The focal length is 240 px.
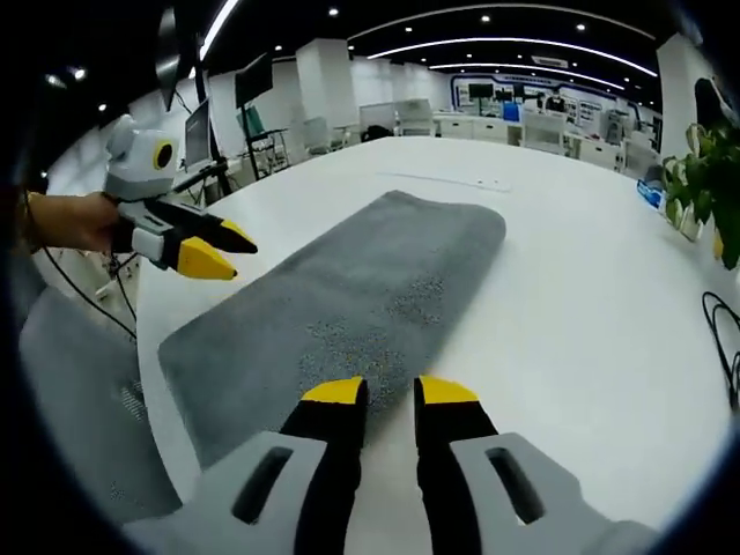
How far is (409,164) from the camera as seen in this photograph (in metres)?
0.58

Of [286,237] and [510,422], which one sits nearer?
[510,422]

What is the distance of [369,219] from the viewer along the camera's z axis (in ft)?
0.97

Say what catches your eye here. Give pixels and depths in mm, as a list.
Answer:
- table [578, 301]: 172 mm

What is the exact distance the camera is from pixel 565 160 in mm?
623

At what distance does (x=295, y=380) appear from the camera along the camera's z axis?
133 millimetres

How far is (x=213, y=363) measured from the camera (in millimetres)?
144

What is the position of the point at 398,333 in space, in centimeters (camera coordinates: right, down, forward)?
(1.0, 4.3, 15.9)

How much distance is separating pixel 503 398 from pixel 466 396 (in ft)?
0.22

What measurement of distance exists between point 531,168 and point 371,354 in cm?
62.8

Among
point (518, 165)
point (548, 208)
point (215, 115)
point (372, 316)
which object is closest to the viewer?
point (372, 316)

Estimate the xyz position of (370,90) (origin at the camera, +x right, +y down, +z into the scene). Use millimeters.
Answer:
(-289, -4193, 4649)

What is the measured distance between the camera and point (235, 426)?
4.23 inches

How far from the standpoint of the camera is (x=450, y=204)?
29.7 cm

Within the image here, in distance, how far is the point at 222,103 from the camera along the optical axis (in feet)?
10.18

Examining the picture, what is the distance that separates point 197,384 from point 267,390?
2.68 inches

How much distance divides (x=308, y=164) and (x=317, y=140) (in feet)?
9.61

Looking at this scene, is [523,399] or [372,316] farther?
[372,316]
